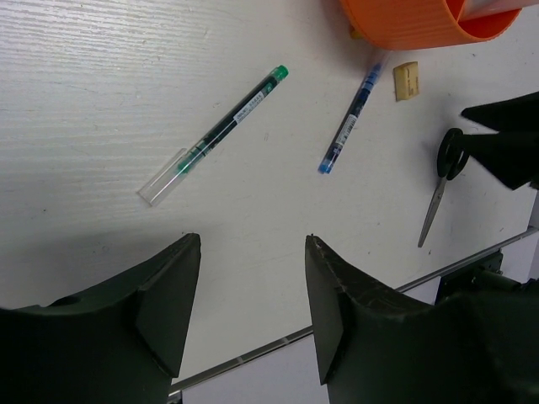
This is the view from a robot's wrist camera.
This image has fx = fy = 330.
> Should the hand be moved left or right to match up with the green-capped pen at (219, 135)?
Left.
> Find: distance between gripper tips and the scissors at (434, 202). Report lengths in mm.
361 mm.
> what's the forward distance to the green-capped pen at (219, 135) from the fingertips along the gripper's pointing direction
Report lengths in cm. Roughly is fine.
10 cm.
